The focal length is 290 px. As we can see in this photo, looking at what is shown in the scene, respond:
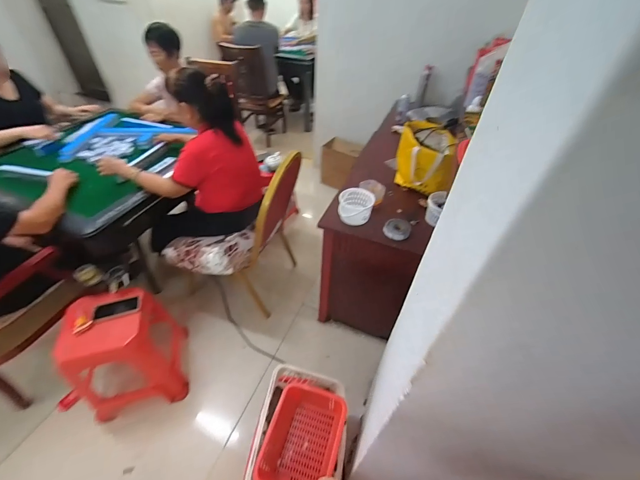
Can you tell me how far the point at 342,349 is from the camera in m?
1.58

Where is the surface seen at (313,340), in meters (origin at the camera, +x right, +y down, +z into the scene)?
(-0.036, 0.557, 1.635)

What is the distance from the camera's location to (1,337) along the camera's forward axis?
1196 mm

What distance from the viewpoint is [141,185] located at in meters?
1.29

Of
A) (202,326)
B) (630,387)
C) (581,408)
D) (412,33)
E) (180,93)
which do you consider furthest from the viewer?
(412,33)

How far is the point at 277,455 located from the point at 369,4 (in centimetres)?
264.7

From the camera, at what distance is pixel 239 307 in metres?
1.73

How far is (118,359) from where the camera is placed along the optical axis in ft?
3.73

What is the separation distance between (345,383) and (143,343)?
96.2 centimetres

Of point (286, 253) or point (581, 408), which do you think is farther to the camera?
point (286, 253)

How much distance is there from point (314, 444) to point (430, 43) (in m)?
2.34

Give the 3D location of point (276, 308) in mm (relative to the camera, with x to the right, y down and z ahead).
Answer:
(-259, 407, 1735)

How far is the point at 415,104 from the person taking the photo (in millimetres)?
2025

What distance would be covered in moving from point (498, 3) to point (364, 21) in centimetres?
90.4

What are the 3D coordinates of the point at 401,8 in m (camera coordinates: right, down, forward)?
(0.546, -1.562, 1.981)

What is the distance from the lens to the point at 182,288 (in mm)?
1840

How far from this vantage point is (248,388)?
5.076 feet

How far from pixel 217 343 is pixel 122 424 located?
51.0 centimetres

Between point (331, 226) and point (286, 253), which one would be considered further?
point (286, 253)

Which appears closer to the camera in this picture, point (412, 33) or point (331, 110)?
point (412, 33)

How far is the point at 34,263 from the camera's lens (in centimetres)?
120.0

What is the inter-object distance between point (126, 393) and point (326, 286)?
106.4 centimetres

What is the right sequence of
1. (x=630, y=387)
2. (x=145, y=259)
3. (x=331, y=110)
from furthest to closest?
1. (x=331, y=110)
2. (x=145, y=259)
3. (x=630, y=387)
